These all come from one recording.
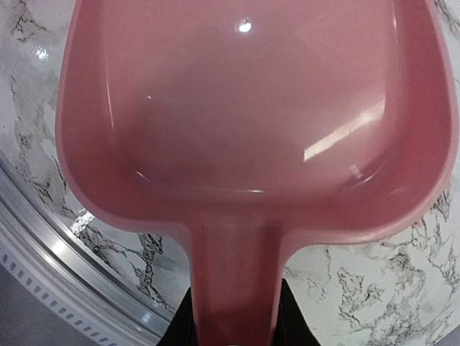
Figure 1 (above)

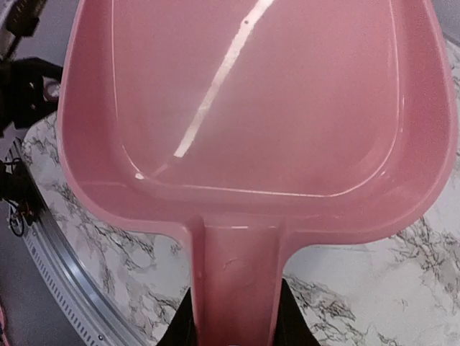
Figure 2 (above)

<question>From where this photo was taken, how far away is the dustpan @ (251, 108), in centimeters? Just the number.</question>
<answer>9.2</answer>
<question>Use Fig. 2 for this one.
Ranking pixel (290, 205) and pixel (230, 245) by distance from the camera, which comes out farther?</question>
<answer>pixel (290, 205)</answer>
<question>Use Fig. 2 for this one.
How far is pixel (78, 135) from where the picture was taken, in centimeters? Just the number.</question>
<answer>8.6</answer>
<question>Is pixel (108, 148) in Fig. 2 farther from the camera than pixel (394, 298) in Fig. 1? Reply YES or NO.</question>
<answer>NO</answer>
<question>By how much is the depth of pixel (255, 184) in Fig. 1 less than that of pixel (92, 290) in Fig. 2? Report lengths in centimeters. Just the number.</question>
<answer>24.2</answer>
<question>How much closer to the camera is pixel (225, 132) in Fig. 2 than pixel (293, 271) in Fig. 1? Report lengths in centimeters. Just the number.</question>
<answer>5.3</answer>
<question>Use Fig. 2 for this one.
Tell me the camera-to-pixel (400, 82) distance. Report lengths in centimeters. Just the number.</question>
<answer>8.0</answer>
